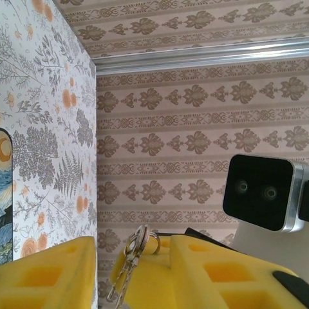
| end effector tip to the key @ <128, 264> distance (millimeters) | 9 |
